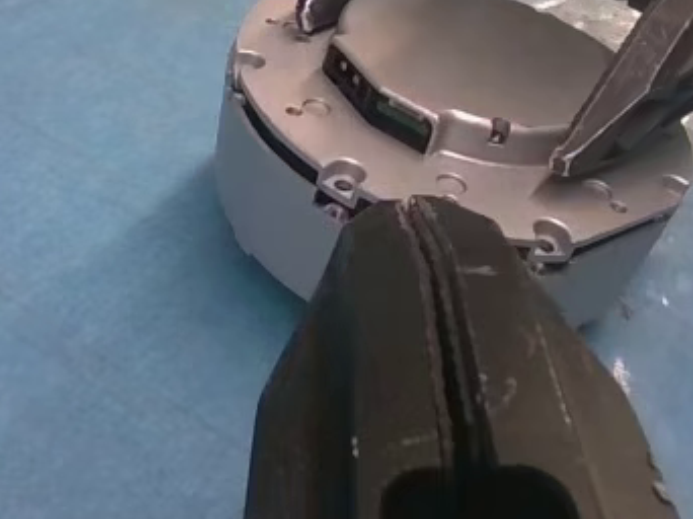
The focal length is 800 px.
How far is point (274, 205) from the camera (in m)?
0.14
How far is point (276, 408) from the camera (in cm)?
7.0
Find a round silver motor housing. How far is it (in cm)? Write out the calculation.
Position in the image: (446, 88)
Endpoints: (219, 123), (691, 169)
Size in the image = √((691 - 219)² + (169 - 123)²) = 474 px
True size ≈ 8.8 cm
Depth = focal length · true size / size in the image = 800 · 8.8 / 474 = 14.9 cm
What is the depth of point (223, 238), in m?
0.17
